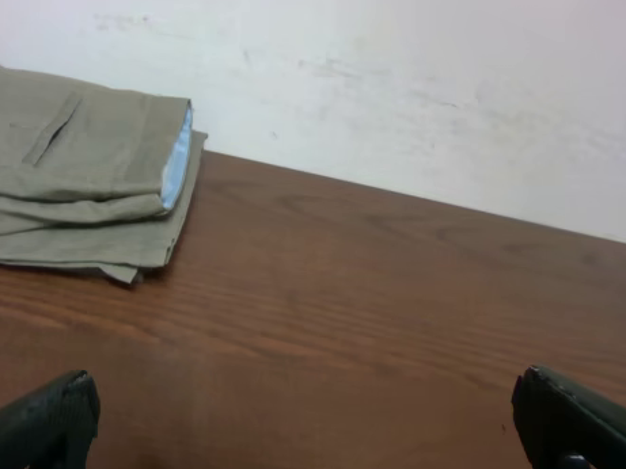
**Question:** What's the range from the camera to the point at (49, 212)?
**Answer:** The point at (49, 212) sits about 13.2 inches away.

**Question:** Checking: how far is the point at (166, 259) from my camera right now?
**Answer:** I'd estimate 13.3 inches.

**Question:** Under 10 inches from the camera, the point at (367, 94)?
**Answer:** no

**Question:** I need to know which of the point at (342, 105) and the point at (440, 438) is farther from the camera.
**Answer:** The point at (342, 105) is the farther one.

